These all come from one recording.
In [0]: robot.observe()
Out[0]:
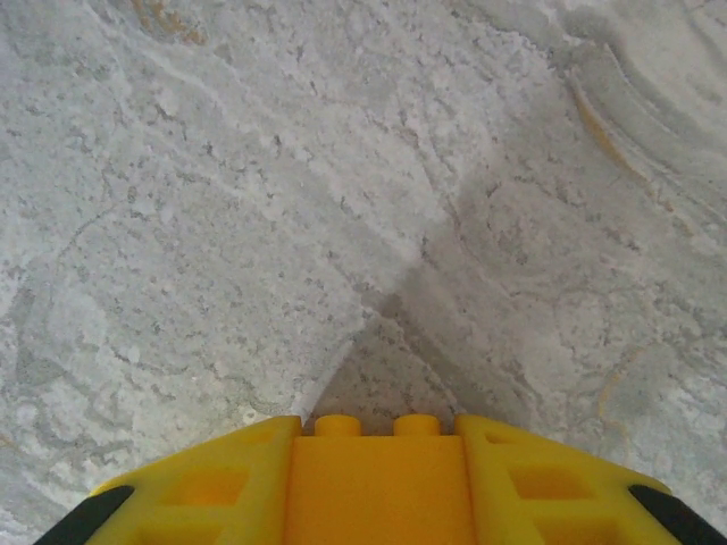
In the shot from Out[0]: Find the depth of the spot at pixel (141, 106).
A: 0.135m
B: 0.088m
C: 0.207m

B

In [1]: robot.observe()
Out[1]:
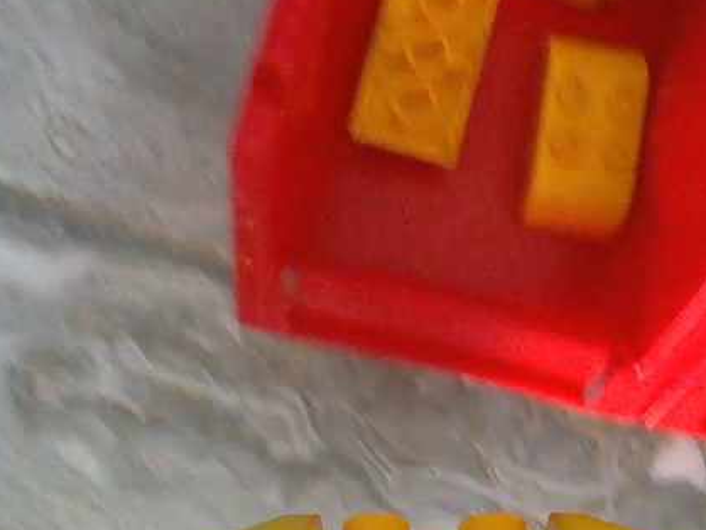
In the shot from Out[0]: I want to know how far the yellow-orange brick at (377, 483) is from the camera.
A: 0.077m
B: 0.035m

A

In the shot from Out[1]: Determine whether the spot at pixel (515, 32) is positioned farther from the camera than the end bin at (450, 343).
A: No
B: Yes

B

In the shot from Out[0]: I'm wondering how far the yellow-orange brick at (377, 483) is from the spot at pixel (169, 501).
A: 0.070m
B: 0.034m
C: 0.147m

B

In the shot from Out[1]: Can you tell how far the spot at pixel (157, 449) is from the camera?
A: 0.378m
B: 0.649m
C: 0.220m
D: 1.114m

C

